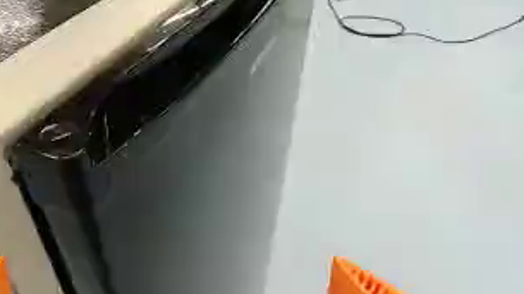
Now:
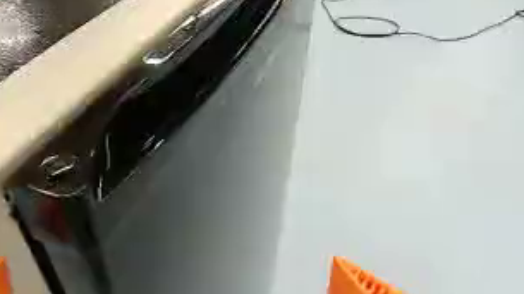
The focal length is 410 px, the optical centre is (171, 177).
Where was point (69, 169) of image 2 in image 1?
[68, 136]
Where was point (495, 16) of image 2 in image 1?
[501, 19]
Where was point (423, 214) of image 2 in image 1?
[420, 213]
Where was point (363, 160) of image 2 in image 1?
[363, 159]
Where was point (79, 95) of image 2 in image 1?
[80, 71]
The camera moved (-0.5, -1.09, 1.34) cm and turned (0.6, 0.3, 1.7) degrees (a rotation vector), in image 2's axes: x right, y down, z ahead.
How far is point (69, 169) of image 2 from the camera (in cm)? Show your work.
Match in image 1: (68, 136)
Lens distortion: small
With the camera's turn undone = (68, 136) rotated by (-0.6, -0.3, -1.7) degrees = (65, 143)
Parallax in y = 143 - 169 = -26 px
Pixels from centre = 143 - 177 = -34 px
Depth = (focal length · move down - pixels from centre · move ahead) / parallax = (410 · (-1.09) - (-34) · 1.34) / (-26) = (-446.9 - (-45.56)) / (-26) = -401.34 / (-26) = 15.4 cm
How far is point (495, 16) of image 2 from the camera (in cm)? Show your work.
Match in image 1: (501, 19)
Lens distortion: small
With the camera's turn undone = (501, 19) rotated by (-0.6, -0.3, -1.7) degrees = (491, 15)
Parallax in x = 491 - 495 = -4 px, too small to triangulate
Depth ≈ 208.2 cm
